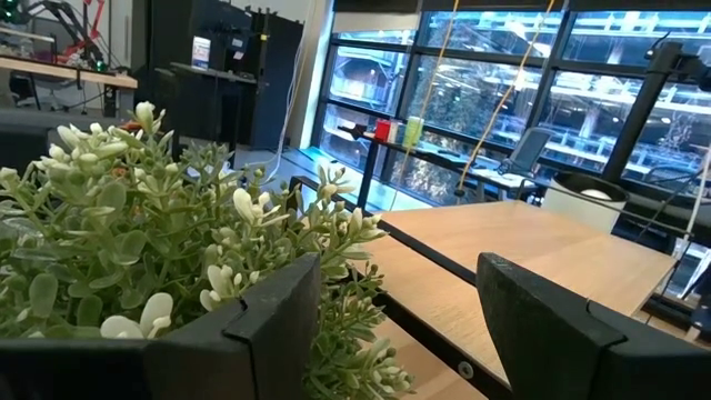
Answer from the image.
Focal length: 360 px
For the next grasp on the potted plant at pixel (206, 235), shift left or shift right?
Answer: left
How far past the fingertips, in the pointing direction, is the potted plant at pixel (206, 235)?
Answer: roughly 0.6 cm
